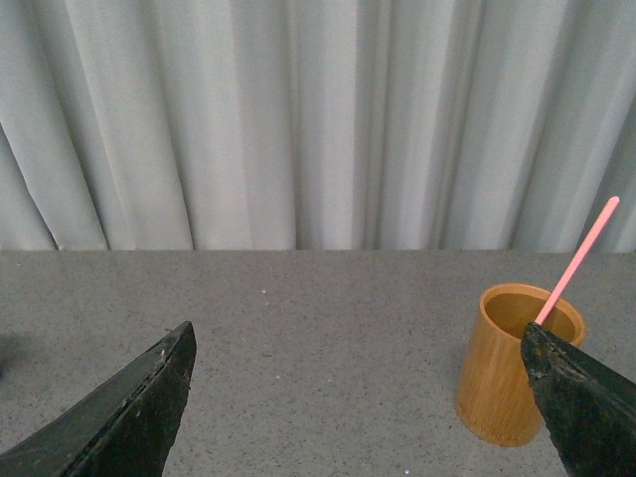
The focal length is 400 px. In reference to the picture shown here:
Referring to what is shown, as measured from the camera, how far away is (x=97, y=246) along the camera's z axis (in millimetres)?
657

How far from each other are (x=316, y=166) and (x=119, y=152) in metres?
0.283

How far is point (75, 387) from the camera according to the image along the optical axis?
0.421m

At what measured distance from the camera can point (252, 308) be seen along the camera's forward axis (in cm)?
52.9

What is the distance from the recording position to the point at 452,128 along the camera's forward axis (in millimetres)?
591

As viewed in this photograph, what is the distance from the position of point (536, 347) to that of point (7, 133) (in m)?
0.669

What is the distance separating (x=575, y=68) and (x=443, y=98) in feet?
0.617

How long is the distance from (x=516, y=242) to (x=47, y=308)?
738mm

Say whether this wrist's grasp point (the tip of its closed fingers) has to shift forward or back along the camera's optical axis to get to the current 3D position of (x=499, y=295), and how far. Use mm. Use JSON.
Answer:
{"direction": "forward", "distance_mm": 259}

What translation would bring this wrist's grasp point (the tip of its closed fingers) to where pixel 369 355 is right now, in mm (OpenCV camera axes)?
(51, 107, 357)

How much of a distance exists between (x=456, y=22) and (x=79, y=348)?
2.021 ft

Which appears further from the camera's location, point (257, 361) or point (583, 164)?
point (583, 164)

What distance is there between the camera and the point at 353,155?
0.579 metres

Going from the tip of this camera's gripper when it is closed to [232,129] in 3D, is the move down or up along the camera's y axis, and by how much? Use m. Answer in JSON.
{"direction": "up", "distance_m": 0.180}

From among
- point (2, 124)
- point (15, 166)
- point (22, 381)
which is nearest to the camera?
point (22, 381)

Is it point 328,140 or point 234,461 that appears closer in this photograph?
point 234,461

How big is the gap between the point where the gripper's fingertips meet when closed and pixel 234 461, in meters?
0.315

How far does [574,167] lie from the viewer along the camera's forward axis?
0.593 m

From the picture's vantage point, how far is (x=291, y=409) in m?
0.395

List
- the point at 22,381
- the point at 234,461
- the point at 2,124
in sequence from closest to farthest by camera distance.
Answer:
1. the point at 234,461
2. the point at 22,381
3. the point at 2,124

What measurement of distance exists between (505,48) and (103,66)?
52.5 cm

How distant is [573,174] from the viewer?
0.598m

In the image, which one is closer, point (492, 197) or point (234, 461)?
point (234, 461)

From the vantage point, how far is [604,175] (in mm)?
615

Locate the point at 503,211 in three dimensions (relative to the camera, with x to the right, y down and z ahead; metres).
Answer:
(0.296, -0.051, 0.630)

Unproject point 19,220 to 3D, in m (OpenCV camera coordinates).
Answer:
(-0.474, -0.037, 0.621)

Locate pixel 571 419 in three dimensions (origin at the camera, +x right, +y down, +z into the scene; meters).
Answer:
(0.053, 0.037, 0.082)
